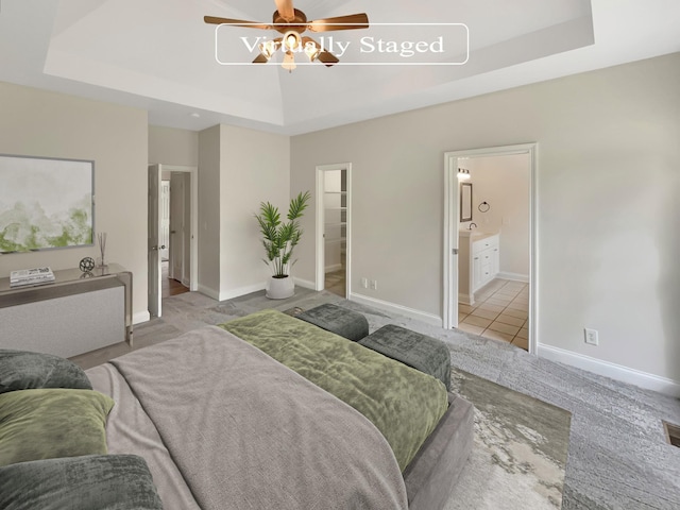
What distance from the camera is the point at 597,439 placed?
6.41 feet

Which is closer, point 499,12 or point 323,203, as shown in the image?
point 499,12

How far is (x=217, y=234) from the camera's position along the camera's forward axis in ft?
15.3

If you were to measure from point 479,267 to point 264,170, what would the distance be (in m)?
3.81

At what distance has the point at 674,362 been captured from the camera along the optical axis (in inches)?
94.7

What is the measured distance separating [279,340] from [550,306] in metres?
2.60

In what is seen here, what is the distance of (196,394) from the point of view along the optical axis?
4.61 ft

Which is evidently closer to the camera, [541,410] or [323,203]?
[541,410]

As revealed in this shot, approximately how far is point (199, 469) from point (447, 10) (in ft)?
11.3

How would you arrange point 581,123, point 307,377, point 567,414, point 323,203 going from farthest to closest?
point 323,203 > point 581,123 > point 567,414 > point 307,377

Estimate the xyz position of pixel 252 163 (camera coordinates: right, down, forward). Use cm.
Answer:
(-140, -146, 488)

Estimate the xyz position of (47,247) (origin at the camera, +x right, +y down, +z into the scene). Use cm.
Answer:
(-299, -8, 313)

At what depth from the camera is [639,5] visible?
1.84 metres

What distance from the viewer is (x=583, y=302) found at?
2768 mm

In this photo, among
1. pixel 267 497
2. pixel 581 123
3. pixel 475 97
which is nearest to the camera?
pixel 267 497

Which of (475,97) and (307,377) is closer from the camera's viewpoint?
(307,377)

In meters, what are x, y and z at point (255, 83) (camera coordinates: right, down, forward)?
(-1.09, -2.21, 3.95)

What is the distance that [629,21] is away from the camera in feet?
6.48

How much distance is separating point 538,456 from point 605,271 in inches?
68.6

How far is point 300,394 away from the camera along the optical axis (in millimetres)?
1390

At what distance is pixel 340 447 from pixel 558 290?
2.74 metres

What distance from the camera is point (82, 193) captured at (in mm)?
3311

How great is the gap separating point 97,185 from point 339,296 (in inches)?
133
